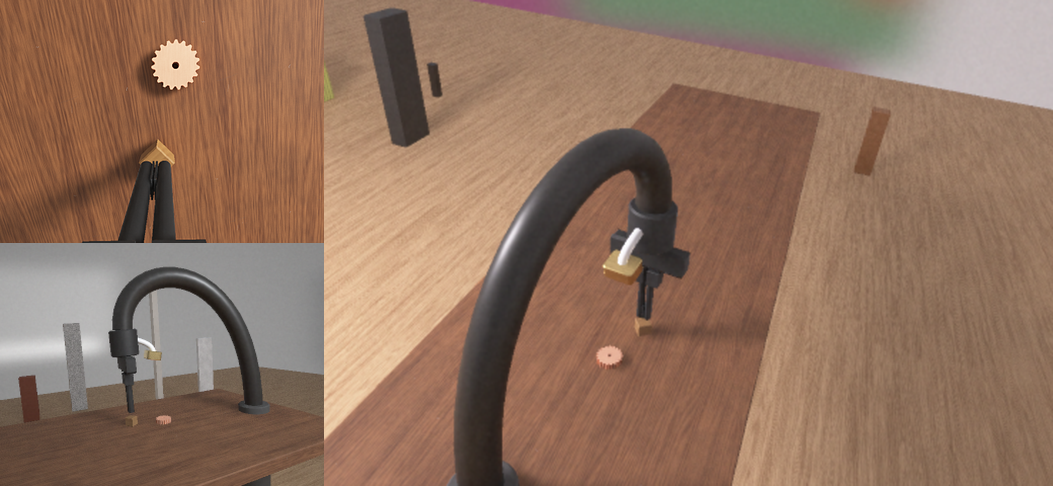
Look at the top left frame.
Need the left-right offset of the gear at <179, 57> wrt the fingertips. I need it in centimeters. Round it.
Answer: Right 2 cm.
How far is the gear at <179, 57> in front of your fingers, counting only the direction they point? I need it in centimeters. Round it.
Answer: 3 cm.
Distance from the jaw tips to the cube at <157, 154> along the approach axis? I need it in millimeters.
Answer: 15 mm.
